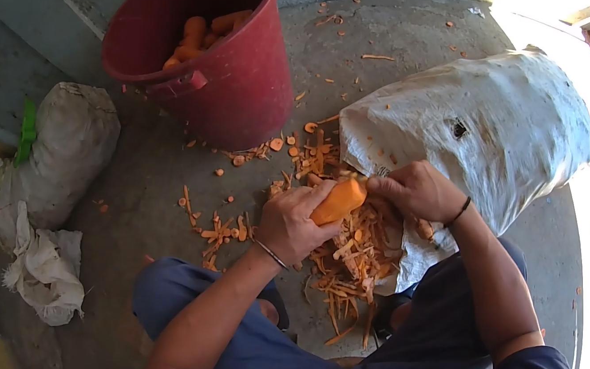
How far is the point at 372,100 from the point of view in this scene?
73.9 centimetres

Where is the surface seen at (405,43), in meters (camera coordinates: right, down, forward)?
(0.424, -0.582, 0.930)

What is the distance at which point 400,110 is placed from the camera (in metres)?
0.674

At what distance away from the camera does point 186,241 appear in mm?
856

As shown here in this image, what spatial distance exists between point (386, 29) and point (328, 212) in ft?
3.147

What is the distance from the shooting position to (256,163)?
2.909ft

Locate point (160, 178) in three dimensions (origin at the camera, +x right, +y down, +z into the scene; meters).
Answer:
(-0.498, -0.031, 0.924)

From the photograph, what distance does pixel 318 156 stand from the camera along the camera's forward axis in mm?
862

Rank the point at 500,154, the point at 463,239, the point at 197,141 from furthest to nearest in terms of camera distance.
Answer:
1. the point at 197,141
2. the point at 500,154
3. the point at 463,239

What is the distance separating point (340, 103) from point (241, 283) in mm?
722

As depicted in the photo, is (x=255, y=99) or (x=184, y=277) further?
(x=255, y=99)

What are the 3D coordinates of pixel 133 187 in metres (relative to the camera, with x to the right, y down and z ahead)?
(-0.626, -0.003, 0.923)

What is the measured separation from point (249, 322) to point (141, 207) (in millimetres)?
704

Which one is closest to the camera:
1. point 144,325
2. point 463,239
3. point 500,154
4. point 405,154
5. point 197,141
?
point 463,239

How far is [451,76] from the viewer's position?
62.2cm

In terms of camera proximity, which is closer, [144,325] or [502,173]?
[144,325]

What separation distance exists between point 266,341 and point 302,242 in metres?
0.203

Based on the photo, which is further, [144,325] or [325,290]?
[325,290]

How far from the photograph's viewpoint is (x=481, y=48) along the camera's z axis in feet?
3.027

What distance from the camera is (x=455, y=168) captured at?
1.977ft

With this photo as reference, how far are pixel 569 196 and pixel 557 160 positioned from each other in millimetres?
533

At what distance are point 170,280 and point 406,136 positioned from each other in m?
0.634

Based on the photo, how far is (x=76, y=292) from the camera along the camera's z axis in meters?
0.691
